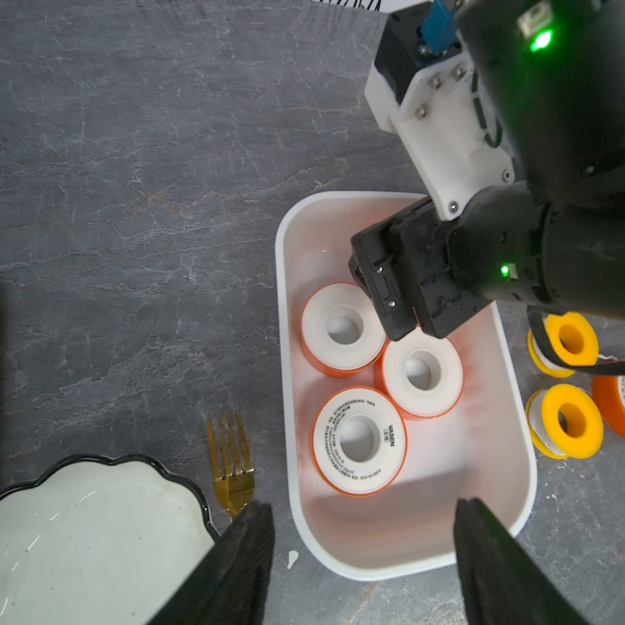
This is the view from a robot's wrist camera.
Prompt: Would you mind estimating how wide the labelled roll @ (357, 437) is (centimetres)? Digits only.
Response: 7.0

